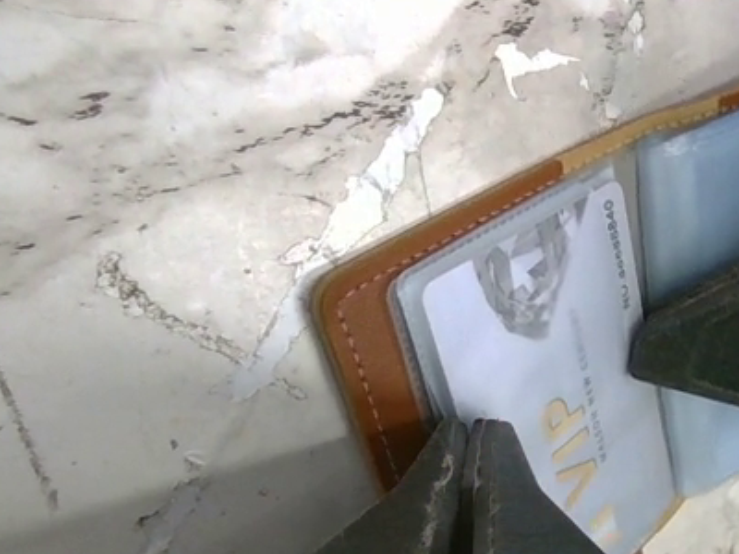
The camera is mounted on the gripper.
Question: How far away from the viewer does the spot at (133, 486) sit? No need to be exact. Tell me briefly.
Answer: In this image, the depth of the spot at (133, 486) is roughly 12 cm.

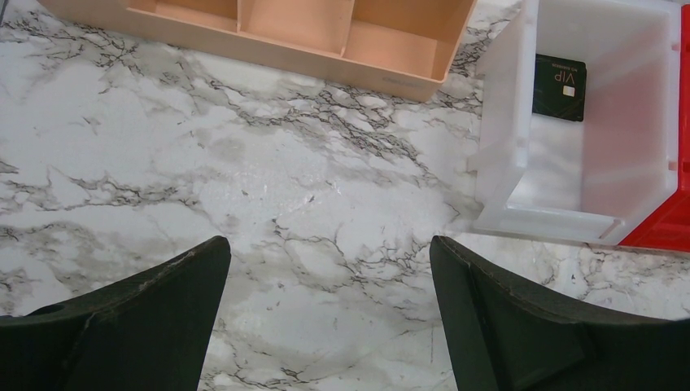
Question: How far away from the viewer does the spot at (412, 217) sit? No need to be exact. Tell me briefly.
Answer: In this image, the depth of the spot at (412, 217) is roughly 30 cm.

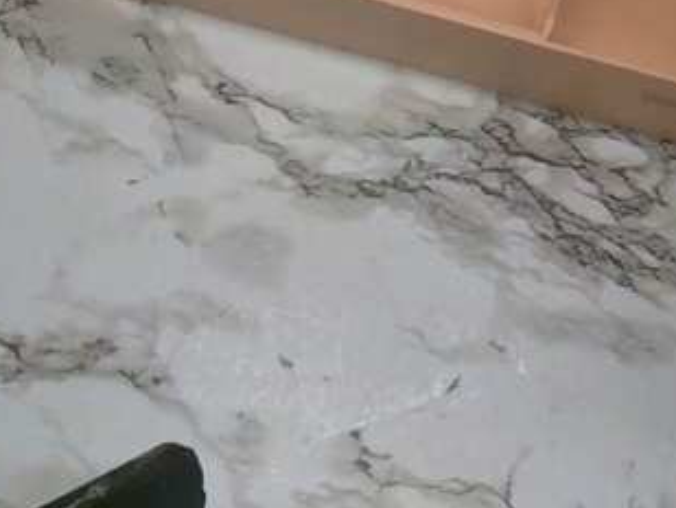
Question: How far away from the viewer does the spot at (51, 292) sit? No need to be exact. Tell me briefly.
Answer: In this image, the depth of the spot at (51, 292) is roughly 33 cm.

